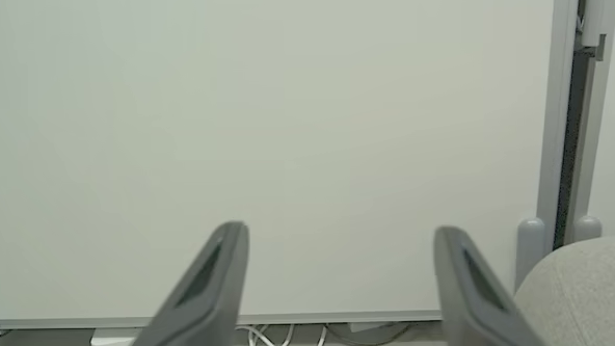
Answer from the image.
The point at (30, 311) lies at roughly 93.1 centimetres from the camera.
Of the point at (8, 266) and the point at (313, 177), the one farther from the camera is the point at (8, 266).
The estimated depth of the point at (562, 225) from the camera is 76.1 centimetres.
From the viewpoint of this photo, the point at (54, 86) is 76.9 centimetres away.
The vector from the point at (313, 177) to the point at (54, 86) has a length of 39.4 centimetres.
The depth of the point at (423, 182) is 74.4 centimetres.
